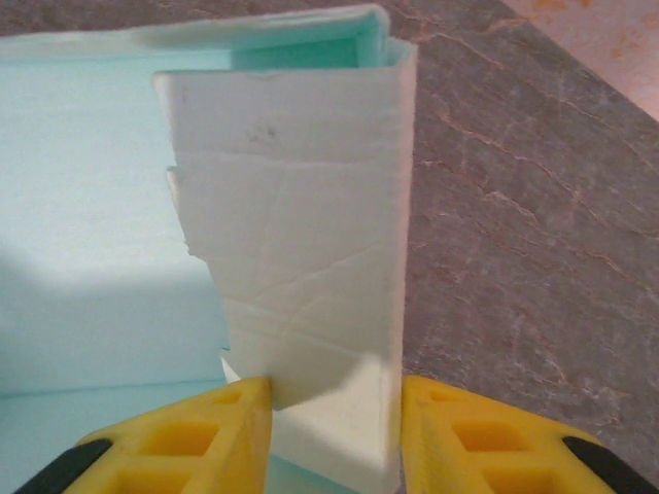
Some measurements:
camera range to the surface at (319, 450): 0.101 m
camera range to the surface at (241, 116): 0.070 m
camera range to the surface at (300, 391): 0.095 m
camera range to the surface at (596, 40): 0.310 m
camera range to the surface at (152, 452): 0.067 m
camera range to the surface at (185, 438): 0.072 m
